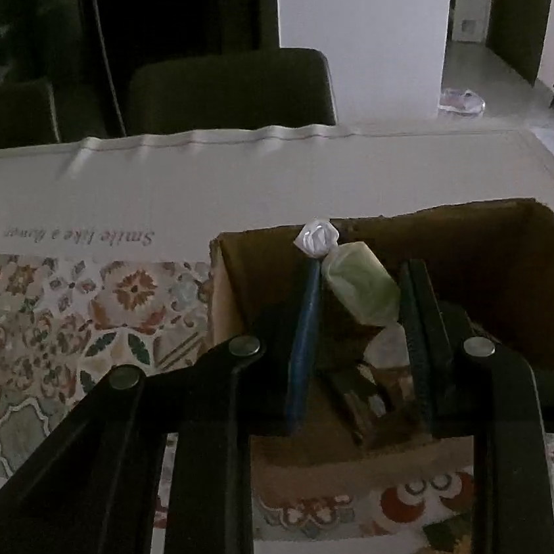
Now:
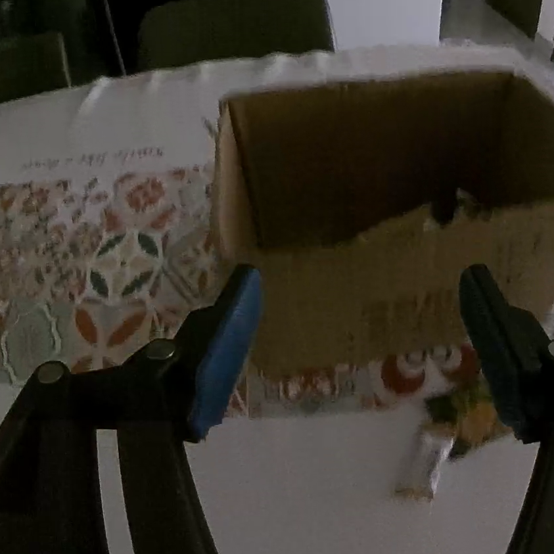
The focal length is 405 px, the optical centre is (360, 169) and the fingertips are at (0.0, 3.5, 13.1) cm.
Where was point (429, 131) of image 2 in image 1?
[438, 261]
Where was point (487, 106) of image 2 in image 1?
[502, 233]
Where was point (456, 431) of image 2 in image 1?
out of view
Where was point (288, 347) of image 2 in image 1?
[289, 478]
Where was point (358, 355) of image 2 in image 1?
[358, 486]
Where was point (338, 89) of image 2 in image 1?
[341, 228]
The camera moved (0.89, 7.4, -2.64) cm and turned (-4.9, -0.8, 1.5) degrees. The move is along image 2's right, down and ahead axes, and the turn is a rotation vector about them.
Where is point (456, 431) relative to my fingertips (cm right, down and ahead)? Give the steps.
Match in image 1: out of view, so can't triangulate
Depth ≈ 22.3 cm
Right of the camera ≈ 6.4 cm
Down from the camera ≈ 17.4 cm
Offset = (right, down, depth) - fingertips = (6.4, 17.4, 22.3) - (0.0, 3.5, 13.1) = (6.4, 13.9, 9.2) cm
Between the fingers? no
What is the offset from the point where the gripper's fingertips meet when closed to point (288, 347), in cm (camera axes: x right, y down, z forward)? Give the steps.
Match in image 1: (289, 478)
Lens distortion: too large to triangulate
Depth ≈ 22.9 cm
Right of the camera ≈ -4.4 cm
Down from the camera ≈ 11.0 cm
Offset = (right, down, depth) - fingertips = (-4.4, 11.0, 22.9) - (0.0, 3.5, 13.1) = (-4.4, 7.5, 9.8) cm
Between the fingers? no
